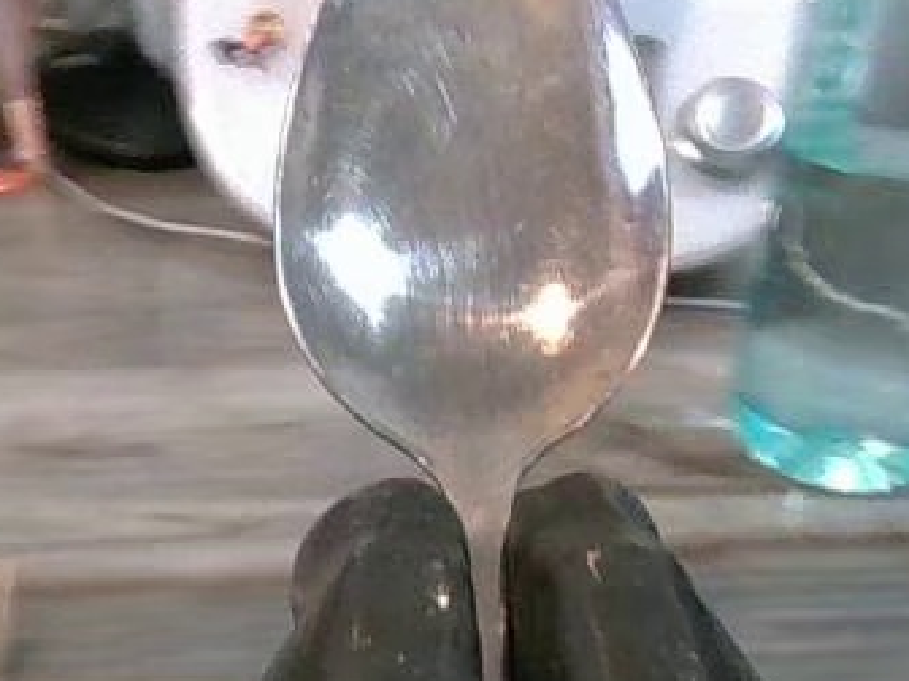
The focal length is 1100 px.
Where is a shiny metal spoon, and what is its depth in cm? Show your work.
Location: (472, 190)
Edges: (309, 359), (637, 359)
Apparent span = 637 - 309 = 328 px
True span: about 3.5 cm
Depth = focal length * true span / apparent span = 1100 * 3.5 / 328 = 11.7 cm
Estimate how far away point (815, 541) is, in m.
0.27
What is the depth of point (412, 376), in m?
0.12
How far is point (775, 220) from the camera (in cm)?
29.5
